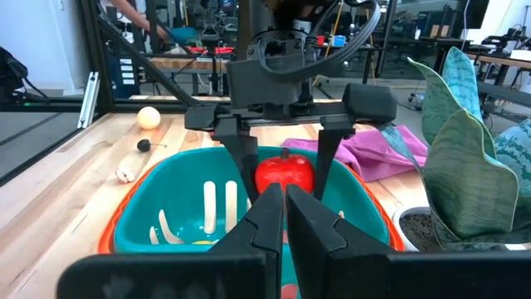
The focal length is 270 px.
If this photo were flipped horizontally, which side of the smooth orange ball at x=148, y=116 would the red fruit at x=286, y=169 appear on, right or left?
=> left
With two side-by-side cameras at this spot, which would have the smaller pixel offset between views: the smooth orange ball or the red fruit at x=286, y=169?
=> the smooth orange ball
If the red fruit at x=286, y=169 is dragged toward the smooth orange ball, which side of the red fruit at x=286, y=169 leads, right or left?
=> left
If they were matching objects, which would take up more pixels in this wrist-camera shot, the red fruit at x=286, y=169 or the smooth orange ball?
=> the red fruit
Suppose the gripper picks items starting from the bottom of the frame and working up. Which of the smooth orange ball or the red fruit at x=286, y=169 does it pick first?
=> the red fruit
